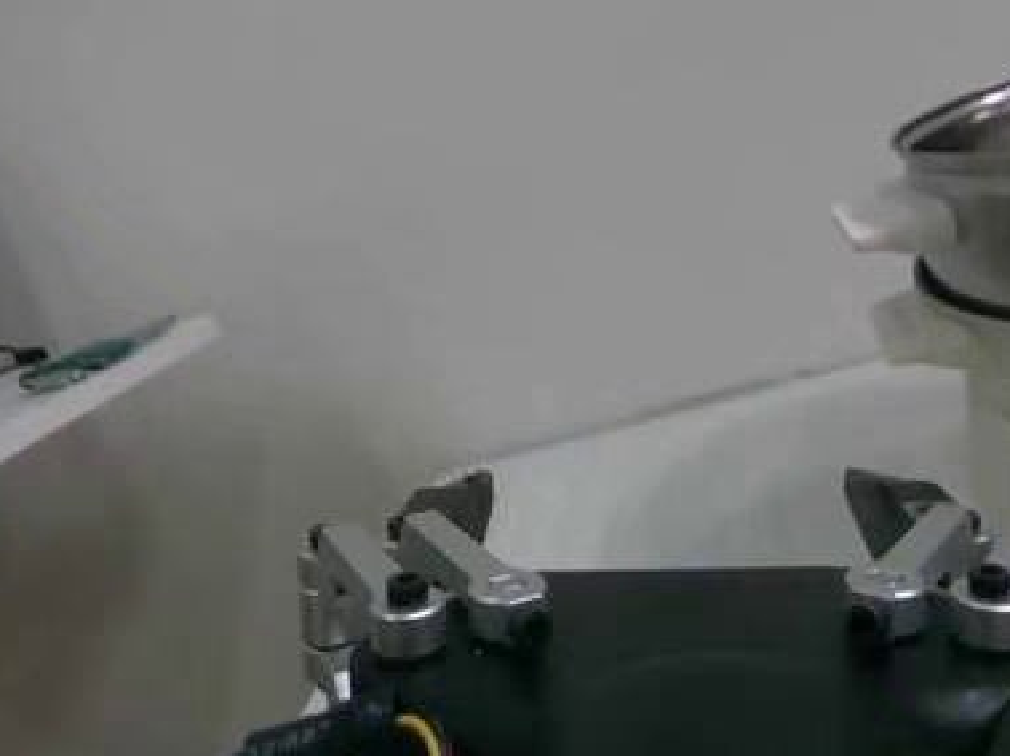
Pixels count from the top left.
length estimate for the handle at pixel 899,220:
5.6cm.
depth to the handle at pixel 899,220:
39.6cm.
